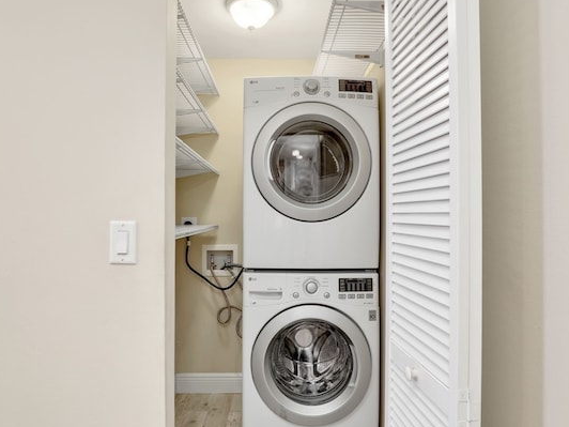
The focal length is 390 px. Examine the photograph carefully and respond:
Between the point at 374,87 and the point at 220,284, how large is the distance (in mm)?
1539

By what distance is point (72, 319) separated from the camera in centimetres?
114

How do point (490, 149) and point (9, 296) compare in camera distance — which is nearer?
point (490, 149)

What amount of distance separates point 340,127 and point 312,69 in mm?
1031

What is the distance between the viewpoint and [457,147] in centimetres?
78

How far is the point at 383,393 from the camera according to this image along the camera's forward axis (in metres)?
1.79

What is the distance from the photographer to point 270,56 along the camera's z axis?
257cm

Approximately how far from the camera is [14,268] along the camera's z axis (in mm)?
1140

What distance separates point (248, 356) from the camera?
1.72 meters

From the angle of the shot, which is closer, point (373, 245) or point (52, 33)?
point (52, 33)

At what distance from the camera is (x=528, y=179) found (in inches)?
31.8

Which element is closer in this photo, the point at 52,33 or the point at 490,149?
the point at 490,149

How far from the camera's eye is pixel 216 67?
260 cm

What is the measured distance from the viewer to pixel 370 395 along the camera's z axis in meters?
1.73

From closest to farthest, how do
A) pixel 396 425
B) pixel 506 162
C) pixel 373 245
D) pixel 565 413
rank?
pixel 565 413, pixel 506 162, pixel 396 425, pixel 373 245

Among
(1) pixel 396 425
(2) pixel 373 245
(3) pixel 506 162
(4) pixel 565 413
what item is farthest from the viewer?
(2) pixel 373 245

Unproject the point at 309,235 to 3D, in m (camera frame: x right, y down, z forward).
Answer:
(0.11, 0.10, 1.73)

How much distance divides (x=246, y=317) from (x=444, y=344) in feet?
3.41

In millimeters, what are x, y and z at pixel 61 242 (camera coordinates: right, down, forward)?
(-656, 85, 1140)

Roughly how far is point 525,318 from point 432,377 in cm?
24

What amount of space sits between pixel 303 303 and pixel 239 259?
0.93 metres

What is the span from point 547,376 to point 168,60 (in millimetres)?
1213

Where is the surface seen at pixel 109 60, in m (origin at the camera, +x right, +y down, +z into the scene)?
(-0.51, -0.45, 1.14)
